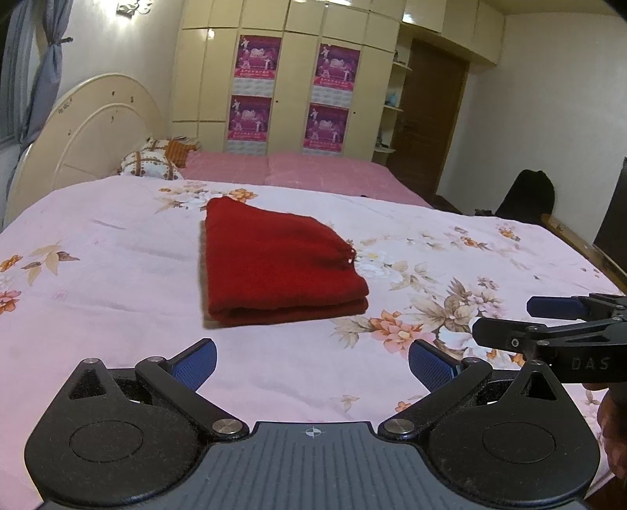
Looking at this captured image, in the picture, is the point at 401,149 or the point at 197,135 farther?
the point at 401,149

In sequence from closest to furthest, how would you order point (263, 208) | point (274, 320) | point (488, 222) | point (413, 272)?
1. point (274, 320)
2. point (413, 272)
3. point (263, 208)
4. point (488, 222)

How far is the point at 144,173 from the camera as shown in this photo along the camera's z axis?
4.275 feet

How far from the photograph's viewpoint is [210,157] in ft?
6.77

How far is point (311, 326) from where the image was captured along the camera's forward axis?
14.86 inches

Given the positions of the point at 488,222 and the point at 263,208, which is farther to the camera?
the point at 488,222

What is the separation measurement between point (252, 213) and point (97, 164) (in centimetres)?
139.1

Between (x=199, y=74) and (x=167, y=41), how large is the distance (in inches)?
19.62

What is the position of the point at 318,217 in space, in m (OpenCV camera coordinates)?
(0.015, -0.128, 0.678)

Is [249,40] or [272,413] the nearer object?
[272,413]

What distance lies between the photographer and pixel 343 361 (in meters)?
0.34

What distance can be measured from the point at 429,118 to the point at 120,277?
12.114 ft

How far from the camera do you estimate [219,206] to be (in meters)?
0.52

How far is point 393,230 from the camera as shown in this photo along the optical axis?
68.4 centimetres

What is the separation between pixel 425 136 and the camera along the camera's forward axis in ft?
10.42

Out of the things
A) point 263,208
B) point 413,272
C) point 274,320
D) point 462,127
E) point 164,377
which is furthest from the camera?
point 462,127

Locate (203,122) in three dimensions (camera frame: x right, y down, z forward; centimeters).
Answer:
(-104.7, -143.8, 242.9)

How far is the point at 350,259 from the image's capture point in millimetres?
457

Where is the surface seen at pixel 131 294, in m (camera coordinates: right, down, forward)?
(-0.254, 0.031, 0.353)

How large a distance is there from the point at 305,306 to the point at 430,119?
358.9 centimetres

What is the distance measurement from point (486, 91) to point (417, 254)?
133.59 inches

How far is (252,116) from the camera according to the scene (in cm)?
248.1

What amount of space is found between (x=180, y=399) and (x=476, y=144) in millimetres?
3776
